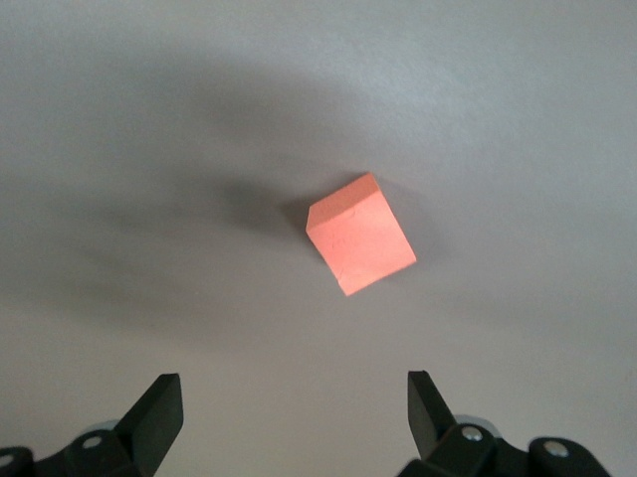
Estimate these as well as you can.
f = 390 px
The actual distance between point (49, 27) and the block at (359, 235) is close to 28.1 cm.
The distance from the camera to the block at (359, 235) is 27.5 cm.
A straight line from point (578, 80) to point (322, 16) would be 19.7 cm long.
Comparing point (52, 384) and point (340, 90), the more distant object is point (52, 384).
Depth-wise, point (435, 304) exceeds point (322, 16) by 7.9 cm.
